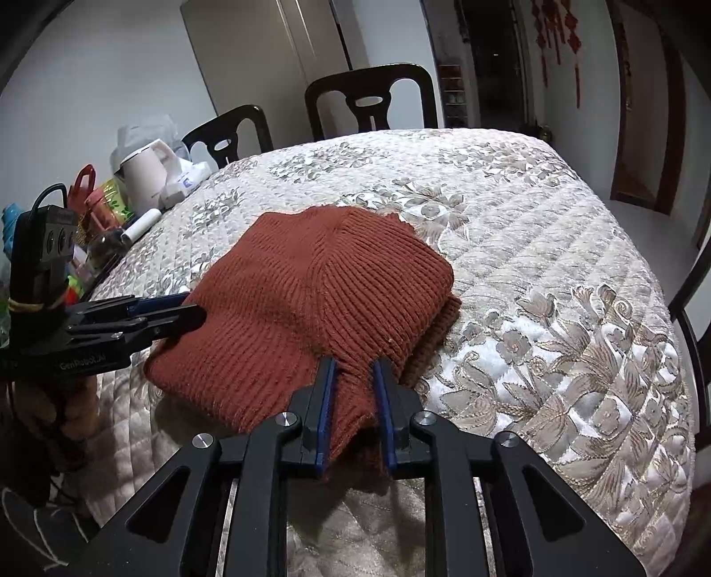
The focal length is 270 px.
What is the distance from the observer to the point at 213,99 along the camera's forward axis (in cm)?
99.3

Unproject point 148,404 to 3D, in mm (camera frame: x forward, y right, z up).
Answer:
(170, -172, -89)

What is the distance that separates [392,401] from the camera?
0.285 ft

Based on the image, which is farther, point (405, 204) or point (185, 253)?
point (185, 253)

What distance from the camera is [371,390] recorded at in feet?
0.39

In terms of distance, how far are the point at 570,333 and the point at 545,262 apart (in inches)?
2.74

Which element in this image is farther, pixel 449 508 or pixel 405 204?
pixel 405 204

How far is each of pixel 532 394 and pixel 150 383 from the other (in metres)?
0.28

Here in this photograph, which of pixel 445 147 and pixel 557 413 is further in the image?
pixel 445 147

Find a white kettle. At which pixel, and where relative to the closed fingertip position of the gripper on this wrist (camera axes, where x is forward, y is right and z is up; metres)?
[147,173], offset (0.422, -0.584, 0.389)

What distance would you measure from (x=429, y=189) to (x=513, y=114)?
3528 mm

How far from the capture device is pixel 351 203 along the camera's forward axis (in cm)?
30.9

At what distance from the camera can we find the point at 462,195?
0.882ft

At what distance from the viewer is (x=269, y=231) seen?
0.774 ft

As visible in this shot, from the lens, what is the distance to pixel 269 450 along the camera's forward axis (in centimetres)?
6.3

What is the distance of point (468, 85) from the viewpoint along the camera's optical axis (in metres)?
2.15

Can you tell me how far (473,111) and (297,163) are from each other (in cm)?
303.4

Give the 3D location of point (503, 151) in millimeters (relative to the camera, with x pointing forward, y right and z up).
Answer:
(348, 245, 239)
